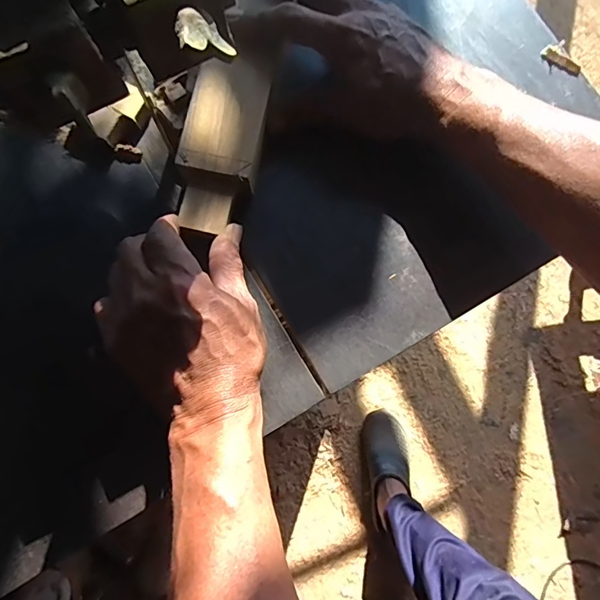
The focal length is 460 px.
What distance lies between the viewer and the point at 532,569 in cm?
108.2

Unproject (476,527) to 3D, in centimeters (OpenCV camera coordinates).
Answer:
(41.8, 53.9, 108.9)

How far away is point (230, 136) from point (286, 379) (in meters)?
0.17

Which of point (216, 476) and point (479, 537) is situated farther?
point (479, 537)

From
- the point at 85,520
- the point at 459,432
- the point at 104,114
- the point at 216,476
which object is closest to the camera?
the point at 216,476

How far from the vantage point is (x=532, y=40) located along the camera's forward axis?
0.36m

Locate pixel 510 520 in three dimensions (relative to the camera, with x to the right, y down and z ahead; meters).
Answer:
(0.500, 0.523, 1.092)

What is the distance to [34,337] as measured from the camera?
0.31m

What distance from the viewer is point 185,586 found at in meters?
0.21

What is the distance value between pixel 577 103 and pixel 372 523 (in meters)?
0.99

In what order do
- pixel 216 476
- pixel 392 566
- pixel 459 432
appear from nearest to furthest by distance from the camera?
pixel 216 476
pixel 392 566
pixel 459 432

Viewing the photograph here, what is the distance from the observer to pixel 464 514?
1098 mm

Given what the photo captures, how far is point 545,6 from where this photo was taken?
58.20 inches

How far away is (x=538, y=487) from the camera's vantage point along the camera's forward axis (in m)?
1.11

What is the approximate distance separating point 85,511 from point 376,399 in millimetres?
928

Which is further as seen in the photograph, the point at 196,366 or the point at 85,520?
the point at 85,520

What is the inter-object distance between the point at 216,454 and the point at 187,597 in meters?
0.06

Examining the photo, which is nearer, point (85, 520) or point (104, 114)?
point (85, 520)

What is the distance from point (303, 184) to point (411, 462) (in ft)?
3.13

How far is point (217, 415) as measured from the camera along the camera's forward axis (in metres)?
0.25

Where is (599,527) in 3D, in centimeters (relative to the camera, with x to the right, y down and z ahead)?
(70.9, 53.7, 108.8)

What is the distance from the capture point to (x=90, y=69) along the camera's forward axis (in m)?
0.19

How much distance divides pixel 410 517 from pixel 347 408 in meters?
0.28
